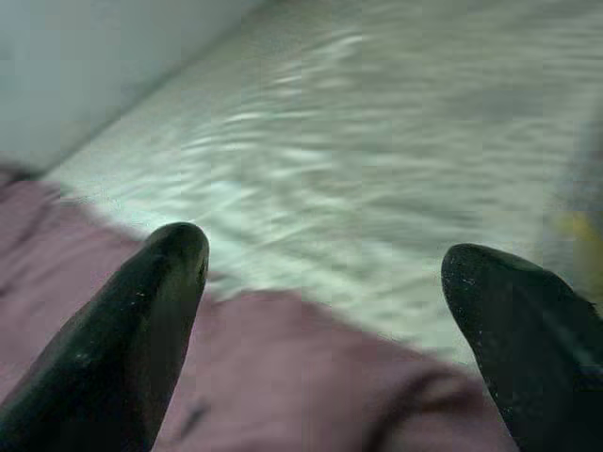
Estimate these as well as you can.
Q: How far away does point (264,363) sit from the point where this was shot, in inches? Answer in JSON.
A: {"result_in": 9.6}
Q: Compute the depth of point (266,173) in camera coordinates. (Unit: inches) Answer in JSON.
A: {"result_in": 17.7}
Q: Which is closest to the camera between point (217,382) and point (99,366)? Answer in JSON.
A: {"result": "point (99,366)"}
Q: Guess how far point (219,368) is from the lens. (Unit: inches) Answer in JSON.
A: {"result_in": 9.6}
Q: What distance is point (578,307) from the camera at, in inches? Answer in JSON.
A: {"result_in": 2.5}
